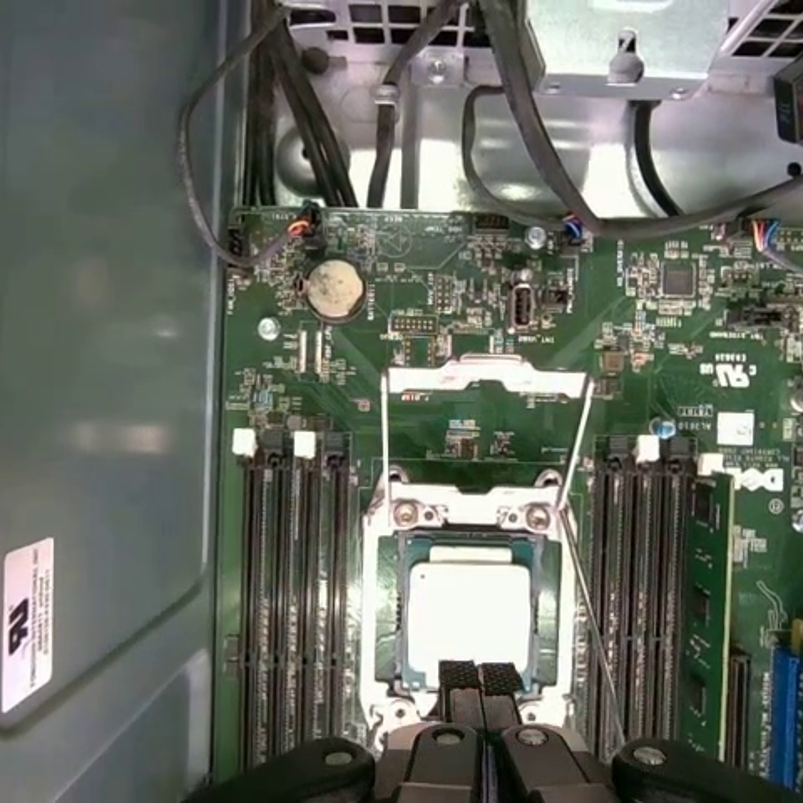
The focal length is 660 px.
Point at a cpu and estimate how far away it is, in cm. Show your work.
Position in the image: (470, 614)
Endpoints: (407, 623), (531, 623)
Apparent size = 531 - 407 = 124 px
True size ≈ 4.3 cm
Depth = focal length * true size / apparent size = 660 * 4.3 / 124 = 22.9 cm
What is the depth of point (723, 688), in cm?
20.4
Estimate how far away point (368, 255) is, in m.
0.237
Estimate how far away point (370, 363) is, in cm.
23.7
